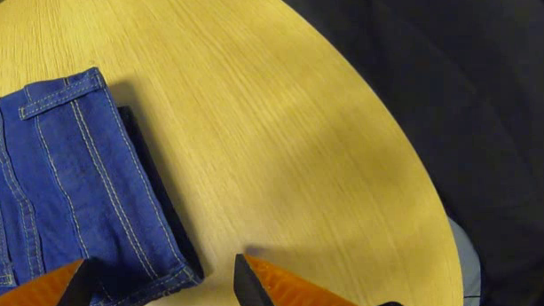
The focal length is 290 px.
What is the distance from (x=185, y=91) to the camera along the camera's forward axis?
0.176 metres

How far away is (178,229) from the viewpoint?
0.148 metres

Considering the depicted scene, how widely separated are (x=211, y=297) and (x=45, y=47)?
266mm

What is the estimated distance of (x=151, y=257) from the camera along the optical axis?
0.129 metres

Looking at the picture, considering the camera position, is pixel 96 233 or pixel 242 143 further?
pixel 242 143

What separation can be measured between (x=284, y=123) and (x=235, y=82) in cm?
4.5

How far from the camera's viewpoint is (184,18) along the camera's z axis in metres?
0.199

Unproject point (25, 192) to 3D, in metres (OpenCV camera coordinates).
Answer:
(-0.146, 0.029, 0.123)

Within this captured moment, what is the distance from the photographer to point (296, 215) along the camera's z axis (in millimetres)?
161

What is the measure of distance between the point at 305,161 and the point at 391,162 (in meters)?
0.064

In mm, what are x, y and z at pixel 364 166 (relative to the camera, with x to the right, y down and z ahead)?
(61, 9, 178)

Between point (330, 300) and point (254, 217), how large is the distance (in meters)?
0.072

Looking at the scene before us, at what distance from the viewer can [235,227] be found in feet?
0.506

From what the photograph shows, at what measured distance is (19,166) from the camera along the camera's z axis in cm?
12.6

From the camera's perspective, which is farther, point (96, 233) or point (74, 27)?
point (74, 27)

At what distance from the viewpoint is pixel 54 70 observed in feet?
0.566

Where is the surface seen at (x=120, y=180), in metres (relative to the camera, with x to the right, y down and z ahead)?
(-0.081, 0.018, 0.137)

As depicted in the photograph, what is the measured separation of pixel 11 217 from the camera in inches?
4.60

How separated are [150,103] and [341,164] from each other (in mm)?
131
